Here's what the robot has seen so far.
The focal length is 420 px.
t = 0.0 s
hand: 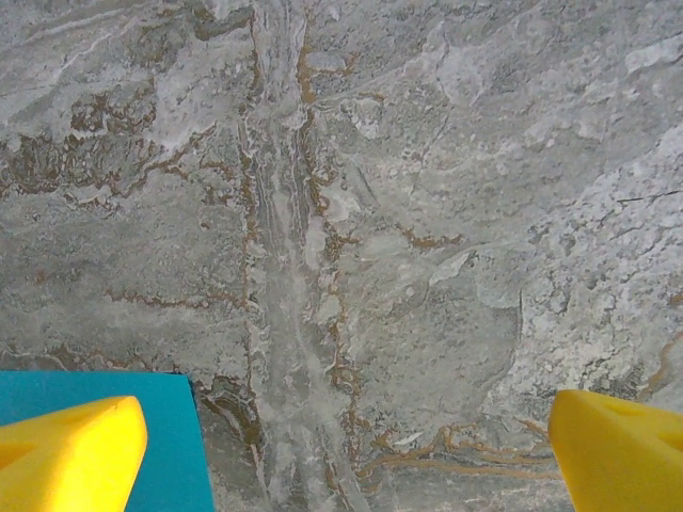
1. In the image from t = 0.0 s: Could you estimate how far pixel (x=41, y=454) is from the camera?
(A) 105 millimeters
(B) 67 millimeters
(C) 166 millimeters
(B) 67 millimeters
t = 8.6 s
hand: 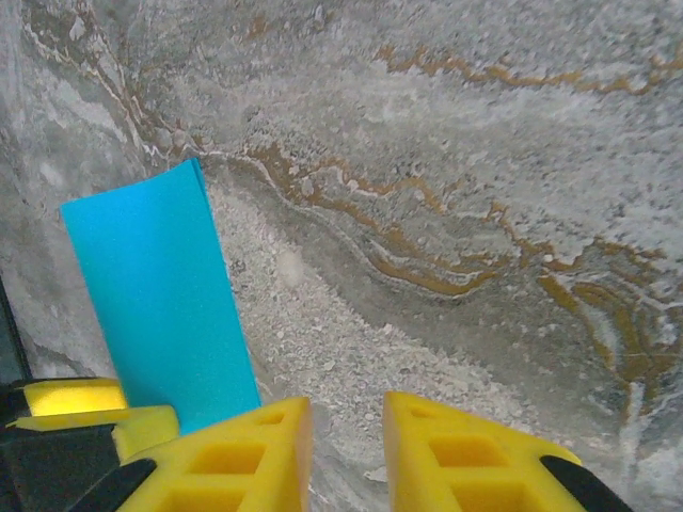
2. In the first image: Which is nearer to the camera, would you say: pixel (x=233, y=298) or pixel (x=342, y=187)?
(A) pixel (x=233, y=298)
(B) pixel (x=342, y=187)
(B) pixel (x=342, y=187)
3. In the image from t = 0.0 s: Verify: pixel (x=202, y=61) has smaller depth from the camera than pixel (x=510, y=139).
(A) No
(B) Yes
(A) No
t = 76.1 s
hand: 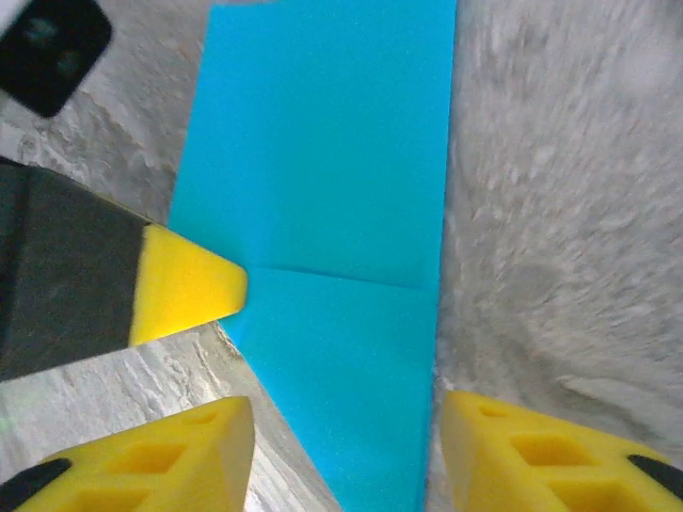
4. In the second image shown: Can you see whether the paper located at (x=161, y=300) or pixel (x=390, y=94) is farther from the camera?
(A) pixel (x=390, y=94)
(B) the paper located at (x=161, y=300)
(B) the paper located at (x=161, y=300)
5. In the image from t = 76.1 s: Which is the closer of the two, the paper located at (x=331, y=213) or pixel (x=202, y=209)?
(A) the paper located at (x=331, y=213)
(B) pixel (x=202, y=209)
(A) the paper located at (x=331, y=213)
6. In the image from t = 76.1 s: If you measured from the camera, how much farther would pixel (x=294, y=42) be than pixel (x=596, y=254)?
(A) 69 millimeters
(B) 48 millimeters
(B) 48 millimeters
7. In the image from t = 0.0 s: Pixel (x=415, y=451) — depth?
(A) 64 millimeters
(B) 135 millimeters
(B) 135 millimeters
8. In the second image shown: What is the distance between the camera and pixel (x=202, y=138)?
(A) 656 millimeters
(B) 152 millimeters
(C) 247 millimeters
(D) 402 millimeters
(B) 152 millimeters
